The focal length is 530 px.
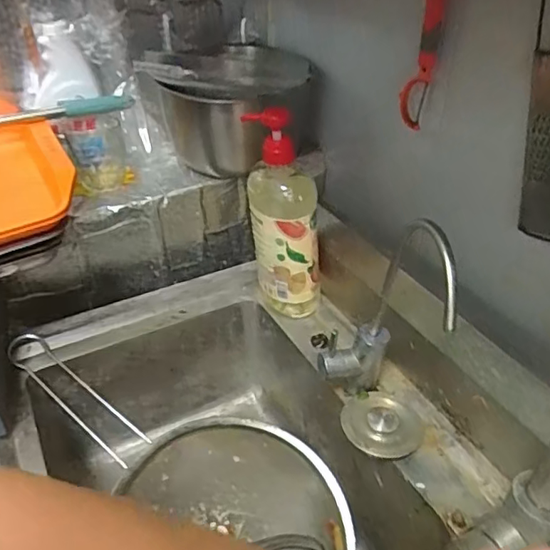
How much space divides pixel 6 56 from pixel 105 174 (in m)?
0.276

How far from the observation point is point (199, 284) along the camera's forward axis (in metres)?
0.817

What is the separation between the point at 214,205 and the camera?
883mm

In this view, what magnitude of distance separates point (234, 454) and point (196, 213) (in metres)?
0.384

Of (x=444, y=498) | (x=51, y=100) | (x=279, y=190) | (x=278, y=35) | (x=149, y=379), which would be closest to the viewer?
(x=444, y=498)

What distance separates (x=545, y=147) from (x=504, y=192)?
139 millimetres

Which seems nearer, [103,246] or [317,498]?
[317,498]

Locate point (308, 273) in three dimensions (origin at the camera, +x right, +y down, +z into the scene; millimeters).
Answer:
(44, -1, 702)

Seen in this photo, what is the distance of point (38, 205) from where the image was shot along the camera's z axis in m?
0.751

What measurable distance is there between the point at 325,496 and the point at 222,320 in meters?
0.285

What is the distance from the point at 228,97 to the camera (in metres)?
0.772

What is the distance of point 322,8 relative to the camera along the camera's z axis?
104.1cm

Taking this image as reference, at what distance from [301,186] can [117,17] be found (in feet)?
1.956

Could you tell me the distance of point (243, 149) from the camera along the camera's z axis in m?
0.879

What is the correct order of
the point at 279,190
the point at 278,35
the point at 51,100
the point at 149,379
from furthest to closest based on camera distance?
1. the point at 278,35
2. the point at 51,100
3. the point at 149,379
4. the point at 279,190

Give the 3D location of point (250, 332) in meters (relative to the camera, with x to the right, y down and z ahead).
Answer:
(-0.038, 0.089, 0.828)

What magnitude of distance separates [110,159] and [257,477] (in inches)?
21.14

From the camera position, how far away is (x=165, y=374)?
808mm

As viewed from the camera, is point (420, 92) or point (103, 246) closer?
point (420, 92)

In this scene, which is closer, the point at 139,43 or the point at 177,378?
the point at 177,378

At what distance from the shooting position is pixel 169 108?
94.5 centimetres

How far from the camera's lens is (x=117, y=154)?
869 mm

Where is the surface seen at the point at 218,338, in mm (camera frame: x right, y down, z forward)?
(-88, 99, 826)
